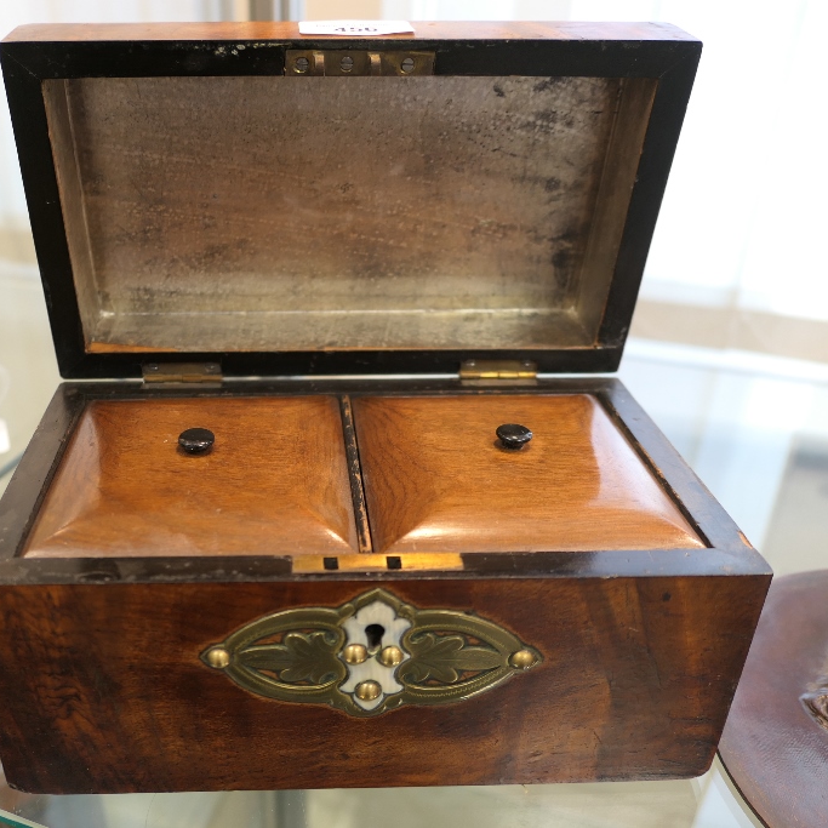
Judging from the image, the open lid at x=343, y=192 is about 22.3 cm long.
